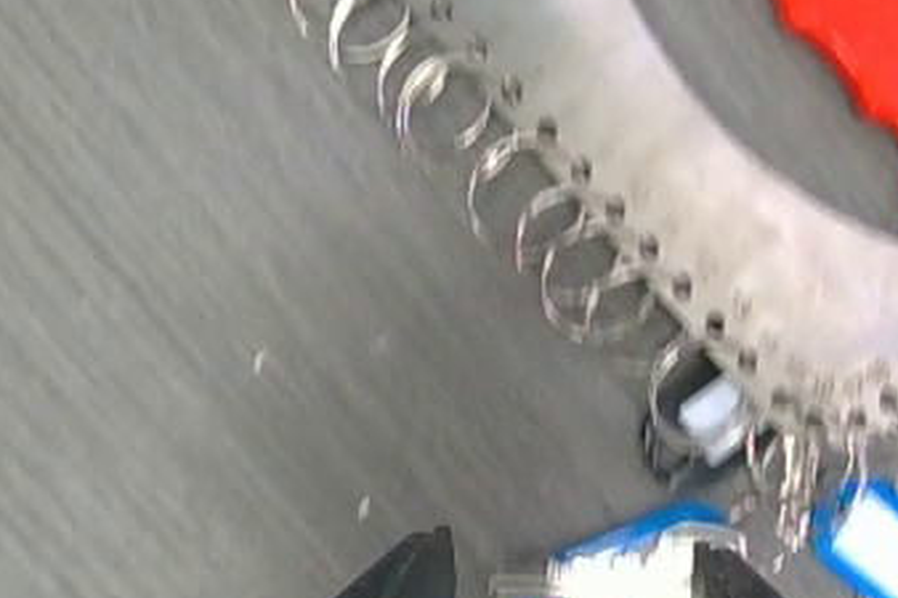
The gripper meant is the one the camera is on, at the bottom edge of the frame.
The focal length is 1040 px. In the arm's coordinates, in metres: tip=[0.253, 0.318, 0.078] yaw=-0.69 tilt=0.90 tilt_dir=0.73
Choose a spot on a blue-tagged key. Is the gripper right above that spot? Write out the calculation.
Blue-tagged key: at (601, 586)
Spot straight below the gripper: (511, 538)
Error right in the image ~ 0.018 m
Error up in the image ~ -0.010 m
Image right, in the arm's axes = (cos(yaw), sin(yaw)) = (cos(-0.69), sin(-0.69)) = (0.771, -0.637)
Image up, in the arm's axes = (-sin(yaw), cos(yaw)) = (0.637, 0.771)
Move = error right * image right + error up * image up = 0.018 * (0.771, -0.637) + (-0.010) * (0.637, 0.771) = (0.008, -0.019) m
Goal = tip + move = (0.253, 0.318) + (0.008, -0.019) = (0.261, 0.299) m
Length of the move = sqrt(0.008**2 + (-0.019)**2) = 0.021 m
Lined up (within 0.02 m)? 0.021 >= 0.02, so no
